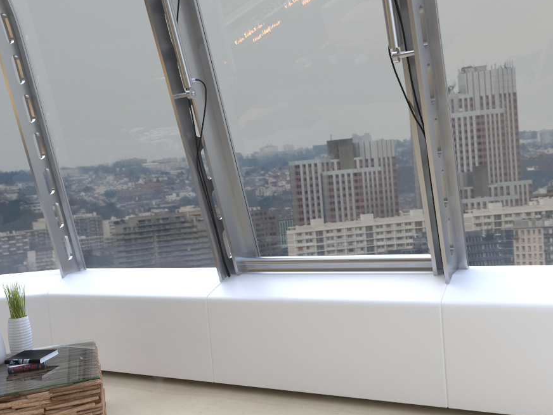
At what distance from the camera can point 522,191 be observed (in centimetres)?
314

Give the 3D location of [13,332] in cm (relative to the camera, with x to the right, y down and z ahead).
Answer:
(-157, 74, 336)

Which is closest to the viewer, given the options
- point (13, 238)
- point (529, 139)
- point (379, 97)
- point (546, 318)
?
point (546, 318)

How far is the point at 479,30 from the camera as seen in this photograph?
295cm

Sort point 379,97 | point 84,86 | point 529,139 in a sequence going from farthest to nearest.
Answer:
point 84,86, point 379,97, point 529,139

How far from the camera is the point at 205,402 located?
356cm

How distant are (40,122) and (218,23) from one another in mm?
1865

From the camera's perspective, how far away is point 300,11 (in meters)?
3.32

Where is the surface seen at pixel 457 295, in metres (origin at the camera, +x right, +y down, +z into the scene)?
(0.98, 0.48, 3.04)

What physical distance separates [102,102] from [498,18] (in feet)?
9.13

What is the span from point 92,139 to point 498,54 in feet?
9.79

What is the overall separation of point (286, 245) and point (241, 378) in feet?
3.11

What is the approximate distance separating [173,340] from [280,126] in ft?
5.39

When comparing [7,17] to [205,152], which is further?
[7,17]

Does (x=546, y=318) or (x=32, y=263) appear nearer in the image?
(x=546, y=318)

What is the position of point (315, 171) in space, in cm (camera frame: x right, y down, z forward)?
(25, -24, 365)

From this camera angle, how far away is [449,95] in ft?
10.3

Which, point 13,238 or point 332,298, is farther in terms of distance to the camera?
point 13,238

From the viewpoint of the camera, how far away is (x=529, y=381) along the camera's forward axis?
2.82m

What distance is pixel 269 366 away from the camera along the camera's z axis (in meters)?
3.54

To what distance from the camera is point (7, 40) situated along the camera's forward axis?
172 inches

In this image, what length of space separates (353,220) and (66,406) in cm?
199

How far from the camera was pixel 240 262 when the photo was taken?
3967mm
